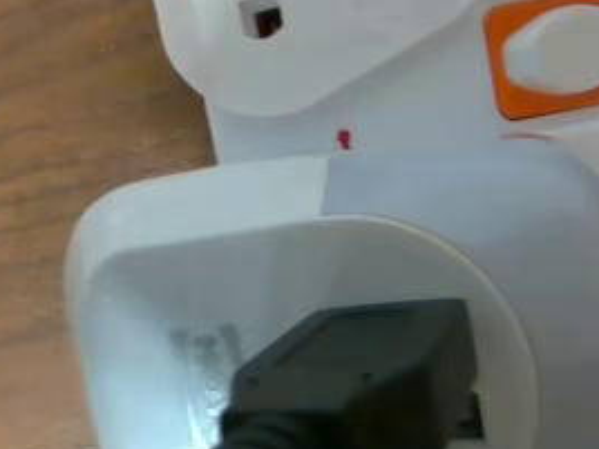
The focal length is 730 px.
- the camera and pixel <7, 30> less than 200 mm apart?
- yes
- How far away from the viewer does pixel <141, 153> sit?
- 144 mm
- Can you estimate how far pixel <141, 153> is from pixel <412, 235>?
- 83 mm
